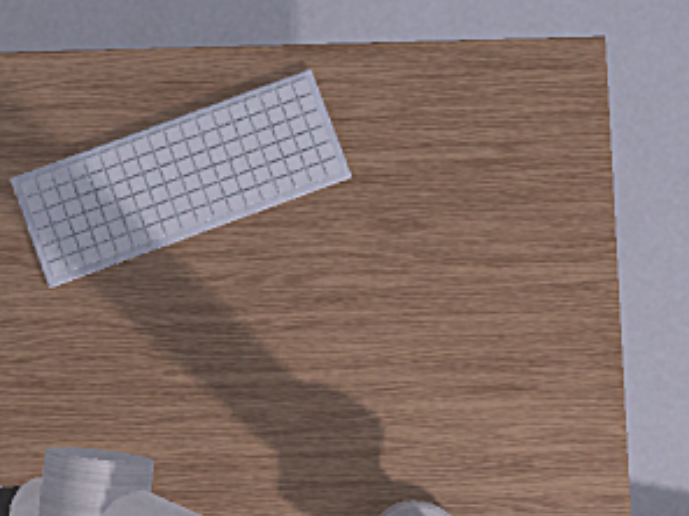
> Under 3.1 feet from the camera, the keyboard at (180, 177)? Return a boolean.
False
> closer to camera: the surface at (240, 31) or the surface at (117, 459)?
surface at (117, 459)
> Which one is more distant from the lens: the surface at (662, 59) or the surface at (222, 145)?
surface at (662, 59)
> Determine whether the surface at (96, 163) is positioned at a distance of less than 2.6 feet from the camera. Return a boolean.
False
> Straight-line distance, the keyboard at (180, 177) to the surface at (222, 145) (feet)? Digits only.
0.2
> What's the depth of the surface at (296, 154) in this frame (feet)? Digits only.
4.9
